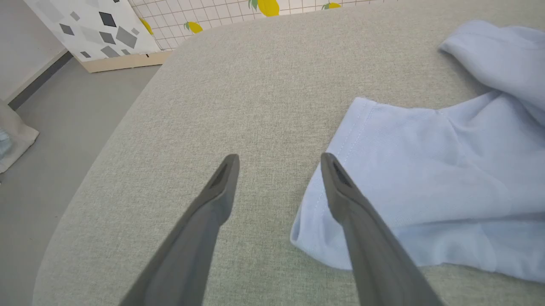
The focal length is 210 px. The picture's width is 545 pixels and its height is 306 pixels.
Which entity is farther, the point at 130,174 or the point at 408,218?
the point at 130,174

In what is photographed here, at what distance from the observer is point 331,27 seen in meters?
0.29

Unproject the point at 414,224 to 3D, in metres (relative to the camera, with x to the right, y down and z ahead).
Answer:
(0.094, 0.053, 0.134)

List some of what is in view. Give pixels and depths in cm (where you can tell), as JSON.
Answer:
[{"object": "floor", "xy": [38, 169]}, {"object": "patterned panel", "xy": [98, 29], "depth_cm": 95.0}]

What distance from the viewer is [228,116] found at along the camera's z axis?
226 mm

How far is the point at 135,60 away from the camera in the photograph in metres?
1.08

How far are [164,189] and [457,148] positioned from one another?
24.6 centimetres

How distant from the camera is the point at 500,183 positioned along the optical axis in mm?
128

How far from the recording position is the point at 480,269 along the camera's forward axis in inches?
4.61

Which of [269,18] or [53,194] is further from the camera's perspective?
[53,194]

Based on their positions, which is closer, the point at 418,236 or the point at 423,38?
the point at 418,236

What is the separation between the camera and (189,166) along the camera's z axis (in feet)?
0.65

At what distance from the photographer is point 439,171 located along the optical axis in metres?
0.15

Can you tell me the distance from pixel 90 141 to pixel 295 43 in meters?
0.97

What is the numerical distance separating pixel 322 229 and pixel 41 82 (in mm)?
1922

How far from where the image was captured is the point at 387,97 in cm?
19.4

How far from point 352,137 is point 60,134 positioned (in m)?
1.26

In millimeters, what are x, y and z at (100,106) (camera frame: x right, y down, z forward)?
(-821, -180, 972)
